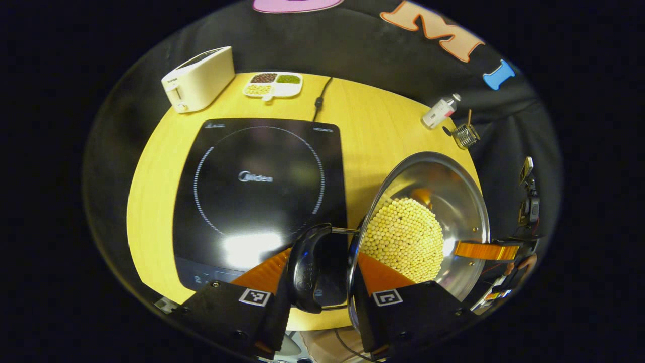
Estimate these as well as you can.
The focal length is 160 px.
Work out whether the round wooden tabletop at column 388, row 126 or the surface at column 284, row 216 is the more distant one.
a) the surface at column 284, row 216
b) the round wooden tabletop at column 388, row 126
b) the round wooden tabletop at column 388, row 126

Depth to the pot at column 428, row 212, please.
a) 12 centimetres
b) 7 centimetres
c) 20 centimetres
c) 20 centimetres

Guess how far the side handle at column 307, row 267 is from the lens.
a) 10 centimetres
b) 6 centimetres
a) 10 centimetres

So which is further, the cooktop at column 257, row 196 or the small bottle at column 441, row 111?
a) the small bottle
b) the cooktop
a) the small bottle

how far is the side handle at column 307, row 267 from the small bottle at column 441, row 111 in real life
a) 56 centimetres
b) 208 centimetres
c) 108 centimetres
a) 56 centimetres

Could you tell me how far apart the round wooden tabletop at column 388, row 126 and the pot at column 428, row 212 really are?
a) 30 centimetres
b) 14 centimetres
a) 30 centimetres

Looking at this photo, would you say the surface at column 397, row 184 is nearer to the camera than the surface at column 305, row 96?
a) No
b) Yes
b) Yes

